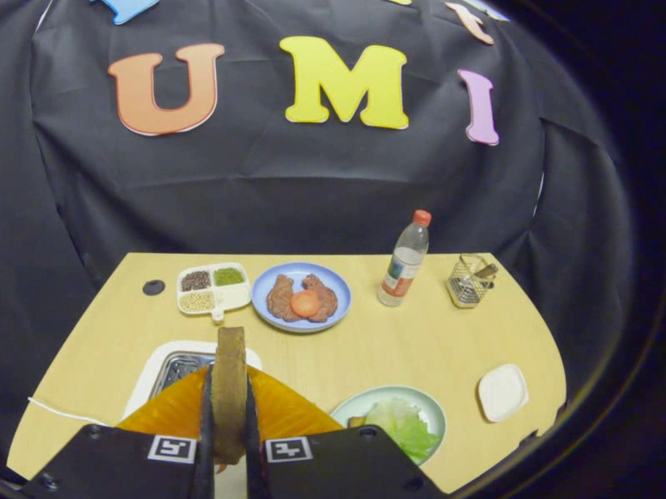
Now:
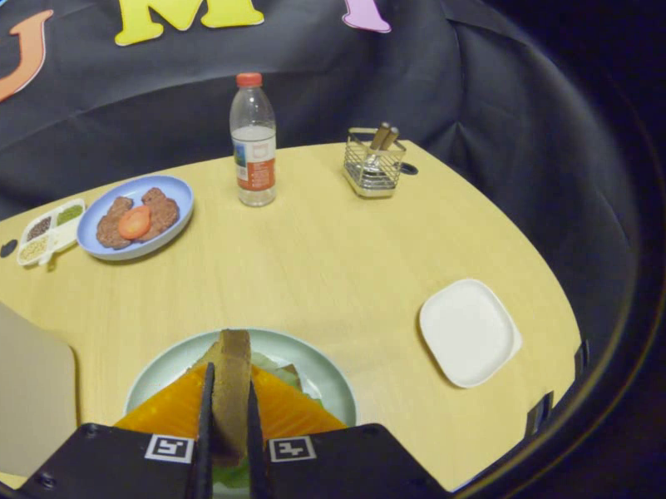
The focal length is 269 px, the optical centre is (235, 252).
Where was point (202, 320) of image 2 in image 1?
[360, 385]
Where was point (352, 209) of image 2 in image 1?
[451, 315]
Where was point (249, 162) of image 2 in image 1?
[402, 278]
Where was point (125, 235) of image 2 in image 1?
[298, 312]
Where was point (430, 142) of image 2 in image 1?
[503, 248]
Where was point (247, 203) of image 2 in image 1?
[383, 302]
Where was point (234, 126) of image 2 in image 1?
[397, 246]
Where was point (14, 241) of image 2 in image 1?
[160, 282]
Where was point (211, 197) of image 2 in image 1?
[356, 290]
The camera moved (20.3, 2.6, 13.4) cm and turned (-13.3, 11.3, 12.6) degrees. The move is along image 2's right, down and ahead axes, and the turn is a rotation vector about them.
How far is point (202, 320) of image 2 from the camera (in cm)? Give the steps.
In image 1: (360, 385)
Lens distortion: too large to triangulate
Depth by eye ≈ 29.2 cm
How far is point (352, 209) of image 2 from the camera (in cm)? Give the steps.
In image 1: (451, 315)
Lens distortion: too large to triangulate
Depth by eye ≈ 41.0 cm
